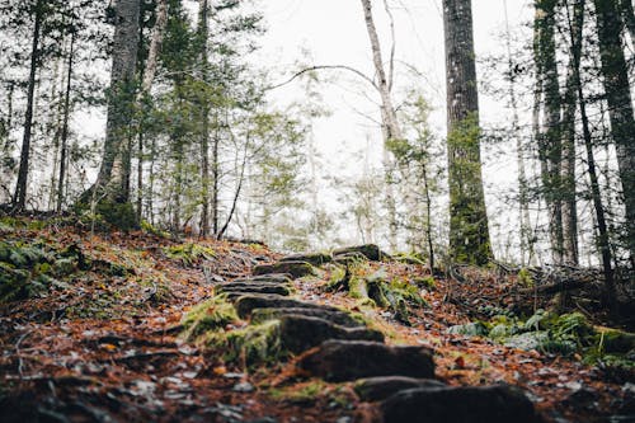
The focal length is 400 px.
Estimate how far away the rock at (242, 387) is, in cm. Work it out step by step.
Opposite edges: (232, 387), (254, 387)
Real size ≈ 13.9 cm
Size in pixels = 254 − 232 = 22 px
Depth = focal length × real size / size in pixels = 400 × 13.9 / 22 = 252.7 cm
